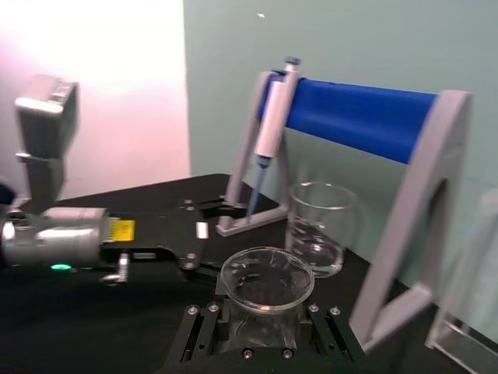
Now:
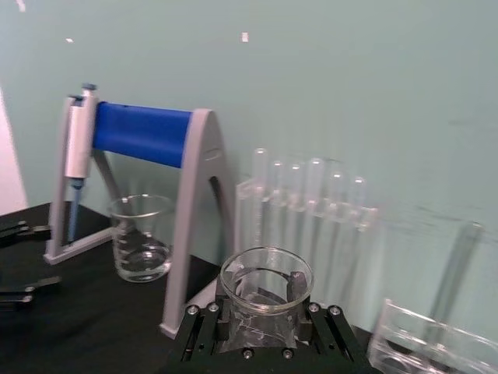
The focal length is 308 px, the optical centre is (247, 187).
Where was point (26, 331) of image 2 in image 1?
[208, 299]
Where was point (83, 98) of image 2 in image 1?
[286, 73]
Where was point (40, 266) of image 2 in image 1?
[216, 237]
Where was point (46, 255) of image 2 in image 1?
[218, 227]
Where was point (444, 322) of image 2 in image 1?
out of view
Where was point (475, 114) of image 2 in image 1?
out of view
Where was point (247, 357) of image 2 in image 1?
on the gripper
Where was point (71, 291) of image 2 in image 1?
hidden
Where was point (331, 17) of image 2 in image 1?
out of view
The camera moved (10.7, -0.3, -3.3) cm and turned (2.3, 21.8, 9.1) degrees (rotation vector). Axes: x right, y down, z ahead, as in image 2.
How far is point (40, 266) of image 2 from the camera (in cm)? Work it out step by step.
Same point in image 1: (216, 237)
Lens distortion: small
With the camera's turn undone = (216, 237) rotated by (-2.3, -21.8, -9.1) degrees = (97, 271)
Parallax in x = 97 - 40 = 57 px
Pixels from centre = 97 - 247 = -150 px
Depth = (focal length × move right - pixels from centre × move ahead) / parallax = (308 × 10.7 - (-150) × (-3.3)) / 57 = (3295.6 - 495) / 57 = 2800.6 / 57 = 49.1 cm
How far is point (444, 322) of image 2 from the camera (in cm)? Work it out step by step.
Same point in image 1: out of view, so can't triangulate
Estimated depth ≈ 34.2 cm
